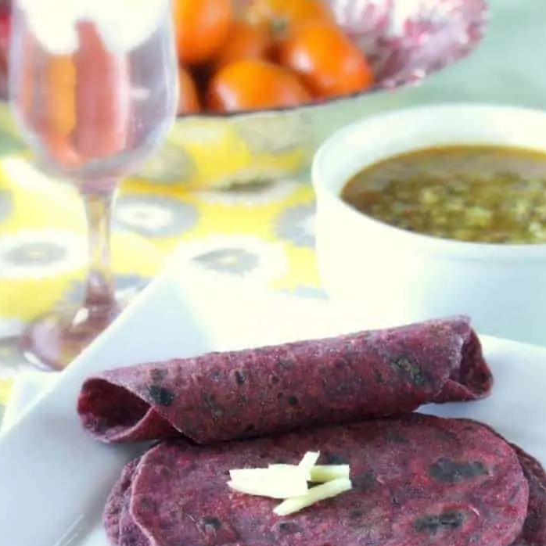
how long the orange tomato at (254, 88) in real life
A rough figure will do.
2 inches.
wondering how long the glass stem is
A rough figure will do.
2 inches.
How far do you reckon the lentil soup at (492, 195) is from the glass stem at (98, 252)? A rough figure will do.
7 inches.
